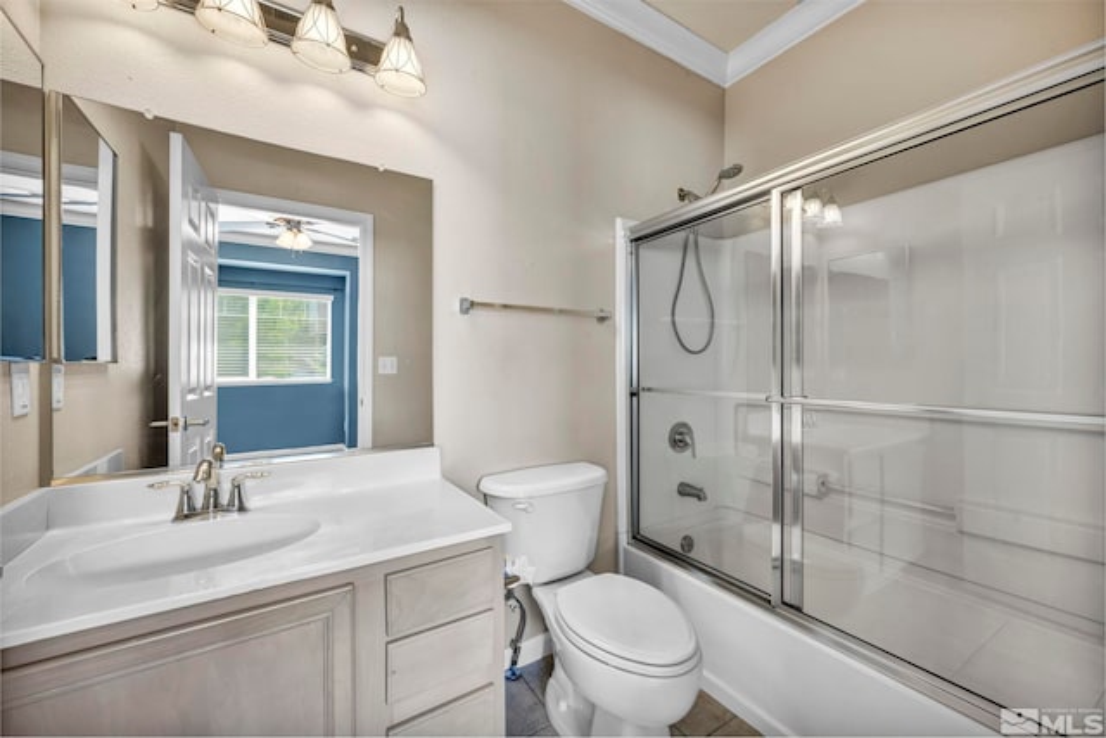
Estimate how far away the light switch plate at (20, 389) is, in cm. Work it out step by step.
Edges: (20, 362), (21, 416)
Physical size ≈ 11.5 cm
Size in pixels = sqrt((21 - 20)^2 + (416 - 362)^2) = 54 px
Focal length ≈ 460 px
Depth = focal length * physical size / size in pixels = 460 * 11.5 / 54 = 98.0 cm
